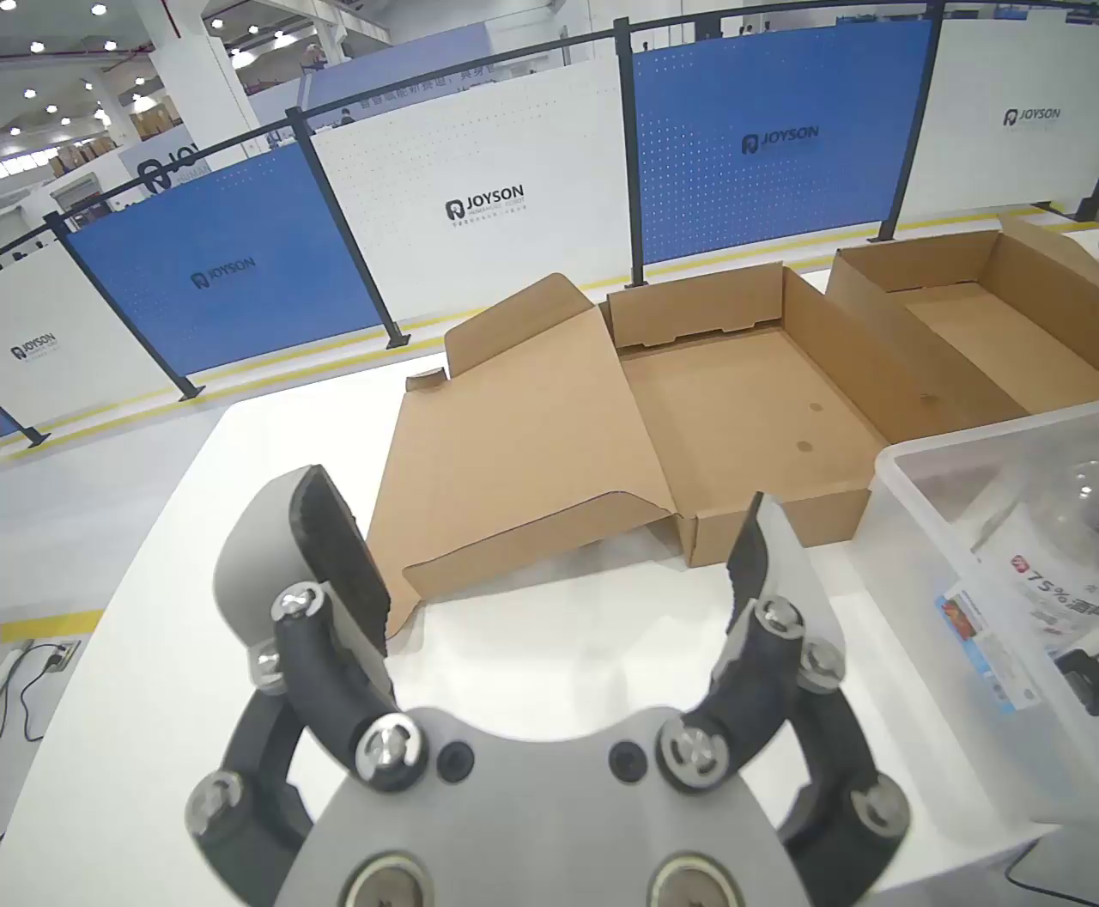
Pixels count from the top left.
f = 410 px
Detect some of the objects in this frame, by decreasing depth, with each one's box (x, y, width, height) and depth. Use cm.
1. blue partition panel: [72, 145, 308, 229], 215.3 cm
2. white partition panel: [314, 59, 315, 261], 204.0 cm
3. blue partition panel: [635, 21, 296, 243], 190.4 cm
4. open brown cardboard box: [367, 264, 656, 369], 37.1 cm

